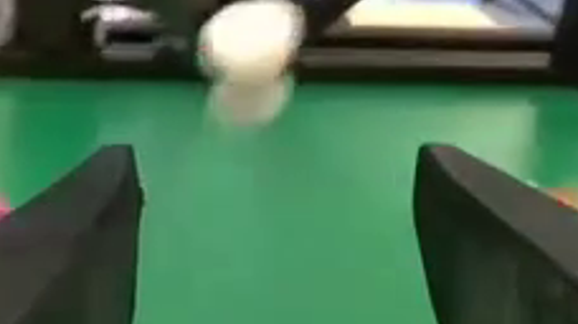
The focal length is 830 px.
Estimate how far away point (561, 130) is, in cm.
50.9
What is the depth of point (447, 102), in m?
0.54
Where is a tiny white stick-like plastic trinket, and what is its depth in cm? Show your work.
Location: (247, 54)
Edge pixels: (198, 48), (290, 66)
Size in pixels = sqrt((290 - 198)^2 + (66 - 48)^2) = 94 px
Actual size ≈ 1.2 cm
Distance from the camera = focal length * actual size / size in pixels = 830 * 1.2 / 94 = 10.6 cm
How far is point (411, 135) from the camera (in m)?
0.49
